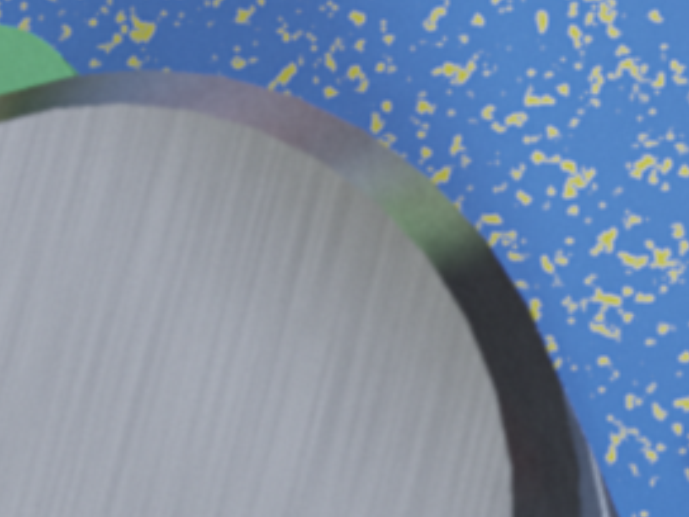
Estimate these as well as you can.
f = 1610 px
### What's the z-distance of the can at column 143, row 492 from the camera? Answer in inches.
4.2 inches

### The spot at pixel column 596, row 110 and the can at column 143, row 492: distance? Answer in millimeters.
141 millimeters

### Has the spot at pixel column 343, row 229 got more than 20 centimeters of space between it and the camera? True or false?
false

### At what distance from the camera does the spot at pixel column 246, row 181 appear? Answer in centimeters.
11.0 centimeters

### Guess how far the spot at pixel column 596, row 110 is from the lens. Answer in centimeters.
23.3 centimeters

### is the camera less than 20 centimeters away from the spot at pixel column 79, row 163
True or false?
true

